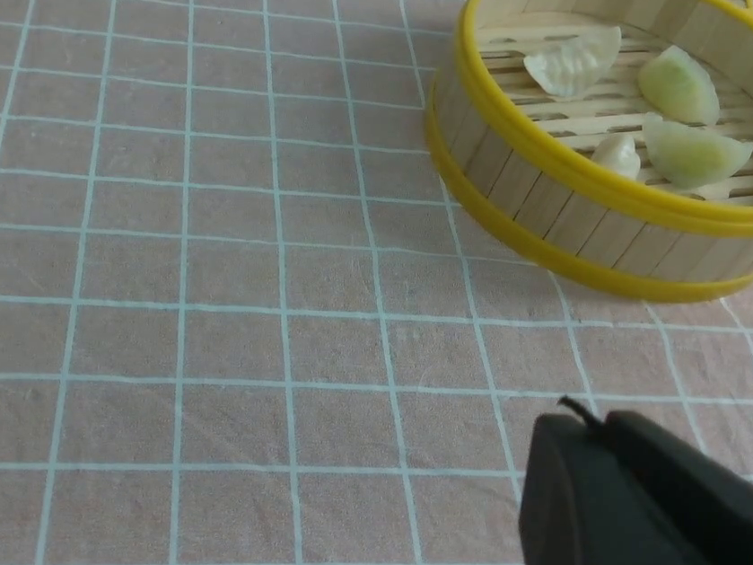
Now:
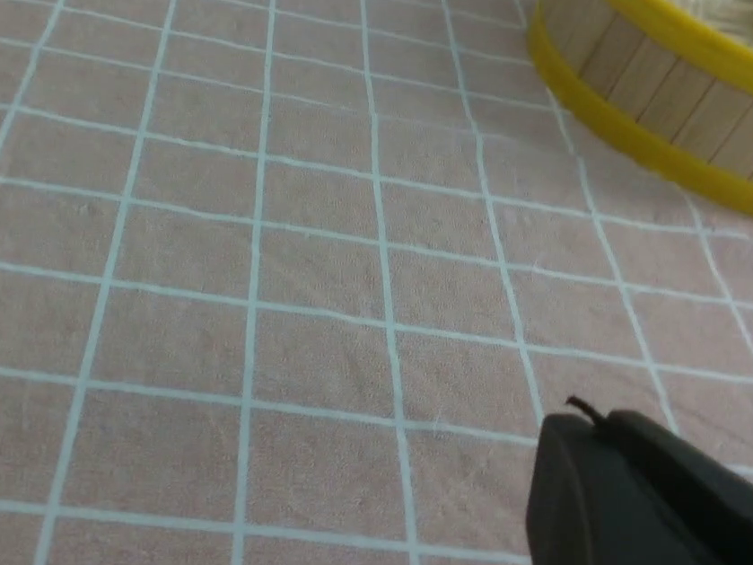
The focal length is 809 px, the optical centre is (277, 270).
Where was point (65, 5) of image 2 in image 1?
out of view
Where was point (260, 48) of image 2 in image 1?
[178, 182]
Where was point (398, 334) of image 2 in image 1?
[300, 477]
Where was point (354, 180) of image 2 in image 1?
[263, 318]
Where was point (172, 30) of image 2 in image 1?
[97, 177]
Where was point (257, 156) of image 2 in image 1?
[177, 307]
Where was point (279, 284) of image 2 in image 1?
[199, 442]
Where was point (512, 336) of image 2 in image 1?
[396, 463]
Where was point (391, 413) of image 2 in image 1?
[292, 558]
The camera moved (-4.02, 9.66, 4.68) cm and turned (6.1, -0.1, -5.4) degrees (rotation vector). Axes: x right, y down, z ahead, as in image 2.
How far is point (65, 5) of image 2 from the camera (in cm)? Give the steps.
Same point in image 1: out of view, so can't triangulate
Estimated depth ≈ 36.4 cm
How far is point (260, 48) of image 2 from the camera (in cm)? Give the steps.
Same point in image 1: (178, 182)
Lens distortion: small
With the camera's turn undone = (178, 182) rotated by (-6.1, 0.1, 5.4) degrees = (185, 260)
Shift in y = 260 - 48 = 212 px
Pixels from centre = 260 - 270 = -10 px
Depth = (focal length · move down - pixels from centre · move ahead) / shift = (809 · 9.66 - (-10) · 4.68) / 212 = (7814.94 - (-46.8)) / 212 = 7861.74 / 212 = 37.1 cm
